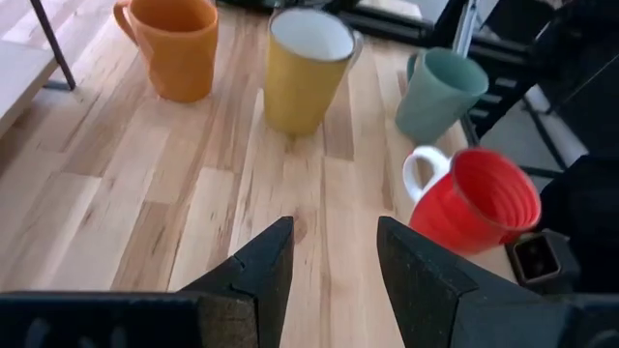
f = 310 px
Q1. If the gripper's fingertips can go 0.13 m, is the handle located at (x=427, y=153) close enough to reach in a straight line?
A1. no

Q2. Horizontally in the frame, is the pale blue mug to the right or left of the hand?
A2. right

